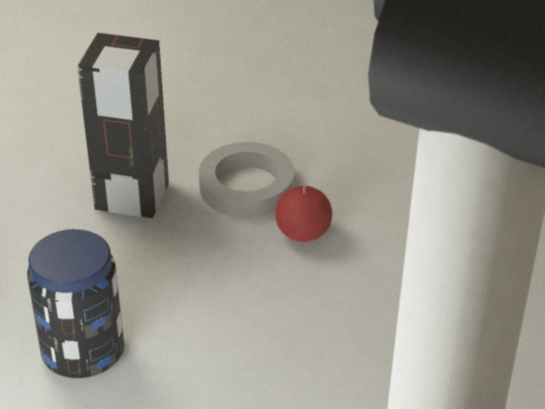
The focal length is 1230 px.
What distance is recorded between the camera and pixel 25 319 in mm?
1321

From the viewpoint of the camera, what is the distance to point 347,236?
4.673 ft

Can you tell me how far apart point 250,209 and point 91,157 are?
0.195 metres

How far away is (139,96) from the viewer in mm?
1335

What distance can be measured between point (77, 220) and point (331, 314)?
332 mm

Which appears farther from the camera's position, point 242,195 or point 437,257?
point 242,195

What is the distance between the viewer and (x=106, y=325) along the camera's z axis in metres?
1.222

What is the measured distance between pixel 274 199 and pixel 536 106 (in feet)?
2.944

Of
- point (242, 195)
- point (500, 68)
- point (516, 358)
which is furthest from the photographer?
point (242, 195)

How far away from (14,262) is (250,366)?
31.4cm

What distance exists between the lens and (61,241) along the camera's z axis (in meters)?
1.212

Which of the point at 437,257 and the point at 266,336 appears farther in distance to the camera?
the point at 266,336

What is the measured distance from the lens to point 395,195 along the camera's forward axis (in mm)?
1481

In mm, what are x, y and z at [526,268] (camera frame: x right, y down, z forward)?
(137, 35, 662)

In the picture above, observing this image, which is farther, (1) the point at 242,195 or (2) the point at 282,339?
(1) the point at 242,195

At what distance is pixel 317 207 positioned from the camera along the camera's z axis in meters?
1.380

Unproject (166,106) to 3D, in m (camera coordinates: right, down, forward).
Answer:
(-0.140, -0.129, 1.620)

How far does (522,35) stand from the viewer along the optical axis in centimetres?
55.6

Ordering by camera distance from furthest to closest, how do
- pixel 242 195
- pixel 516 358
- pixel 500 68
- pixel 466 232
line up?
pixel 242 195 > pixel 516 358 > pixel 466 232 > pixel 500 68

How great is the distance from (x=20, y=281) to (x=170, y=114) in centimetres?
34.9

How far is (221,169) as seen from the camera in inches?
59.23

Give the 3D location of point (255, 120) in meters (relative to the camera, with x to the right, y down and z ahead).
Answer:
(-0.023, -0.109, 1.597)

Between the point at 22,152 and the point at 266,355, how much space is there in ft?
1.523
